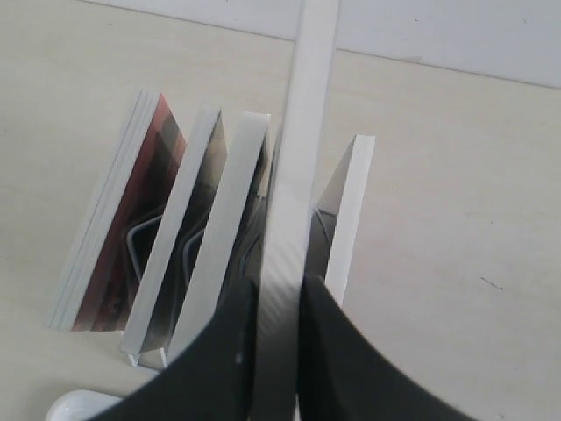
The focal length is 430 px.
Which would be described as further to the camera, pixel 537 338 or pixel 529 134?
pixel 529 134

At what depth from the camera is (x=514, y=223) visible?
44.1 cm

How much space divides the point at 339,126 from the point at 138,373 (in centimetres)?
32.3

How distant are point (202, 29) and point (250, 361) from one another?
1.664 feet

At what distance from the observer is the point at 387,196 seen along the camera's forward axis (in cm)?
45.6

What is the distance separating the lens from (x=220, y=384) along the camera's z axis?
6.8 centimetres

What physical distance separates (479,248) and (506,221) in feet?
0.13

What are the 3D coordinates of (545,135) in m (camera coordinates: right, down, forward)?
(0.287, -0.061, 0.471)

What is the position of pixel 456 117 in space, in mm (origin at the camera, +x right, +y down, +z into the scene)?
(196, -83, 482)

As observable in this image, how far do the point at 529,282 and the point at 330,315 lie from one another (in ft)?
1.33

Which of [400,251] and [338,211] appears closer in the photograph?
[338,211]

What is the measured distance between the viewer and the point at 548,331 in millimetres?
407

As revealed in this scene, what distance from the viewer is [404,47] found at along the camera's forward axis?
48.4 cm

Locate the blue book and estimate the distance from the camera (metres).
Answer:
[349,210], 0.239 metres

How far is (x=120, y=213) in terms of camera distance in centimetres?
24.8

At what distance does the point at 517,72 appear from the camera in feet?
1.57

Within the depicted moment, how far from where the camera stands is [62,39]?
21.15 inches

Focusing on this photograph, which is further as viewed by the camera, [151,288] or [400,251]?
[400,251]
